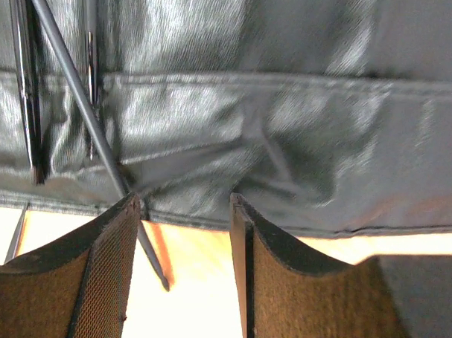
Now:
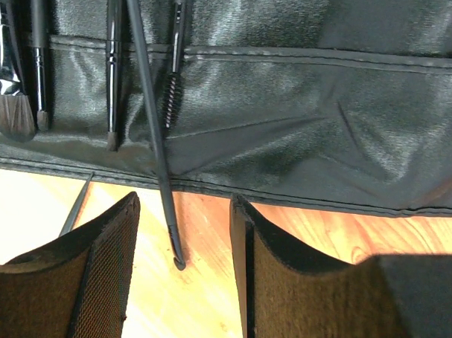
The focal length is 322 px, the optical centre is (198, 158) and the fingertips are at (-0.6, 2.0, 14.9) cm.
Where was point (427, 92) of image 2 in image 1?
[349, 114]
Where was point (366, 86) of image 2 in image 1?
[289, 109]
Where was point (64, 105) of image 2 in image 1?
out of view
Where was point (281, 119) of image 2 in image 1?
[206, 145]
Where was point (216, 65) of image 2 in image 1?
[135, 92]
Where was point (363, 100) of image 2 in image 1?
[286, 124]
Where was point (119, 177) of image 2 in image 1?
[55, 206]
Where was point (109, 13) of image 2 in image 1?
[17, 45]
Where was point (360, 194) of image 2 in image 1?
[294, 218]
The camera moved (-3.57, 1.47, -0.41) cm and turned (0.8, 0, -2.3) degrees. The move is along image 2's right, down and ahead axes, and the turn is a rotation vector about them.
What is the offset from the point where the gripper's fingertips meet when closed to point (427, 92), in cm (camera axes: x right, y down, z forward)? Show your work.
In image 1: (349, 114)
Lens distortion: small
Without the rotation = (349, 114) rotated by (-0.8, 0, 2.3) degrees = (350, 125)
Parallax in x = 350 - 427 = -77 px
Pixels from centre = 350 - 198 = 152 px
Depth = (focal length * move right - pixels from centre * move ahead) / parallax = (322 * (-3.57) - 152 * (-0.41)) / (-77) = (-1149.54 - (-62.32)) / (-77) = -1087.22 / (-77) = 14.1 cm
Right of the camera = (x - centre x) * depth / focal length = (427 - 198) * 14.1 / 322 = 10.0 cm
Down from the camera = (y - centre y) * depth / focal length = (92 - 158) * 14.1 / 322 = -2.9 cm
From the fingertips = (right, down, depth) - fingertips = (10.0, -2.9, 14.1) - (-0.6, 2.0, 14.9) = (10.6, -4.9, -0.8) cm
Is that point where the fingertips would close? no
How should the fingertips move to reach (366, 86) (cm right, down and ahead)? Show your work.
In image 1: (289, 109)
Lens distortion: small
Without the rotation = (289, 109) rotated by (-0.8, 0, 2.3) degrees = (291, 117)
Parallax in x = 291 - 366 = -75 px
Pixels from centre = 291 - 198 = 93 px
Depth = (focal length * move right - pixels from centre * move ahead) / parallax = (322 * (-3.57) - 93 * (-0.41)) / (-75) = (-1149.54 - (-38.13)) / (-75) = -1111.41 / (-75) = 14.8 cm
Right of the camera = (x - centre x) * depth / focal length = (366 - 198) * 14.8 / 322 = 7.7 cm
Down from the camera = (y - centre y) * depth / focal length = (86 - 158) * 14.8 / 322 = -3.3 cm
From the fingertips = (right, down, depth) - fingertips = (7.7, -3.3, 14.8) - (-0.6, 2.0, 14.9) = (8.3, -5.3, -0.1) cm
Is that point where the fingertips would close? no
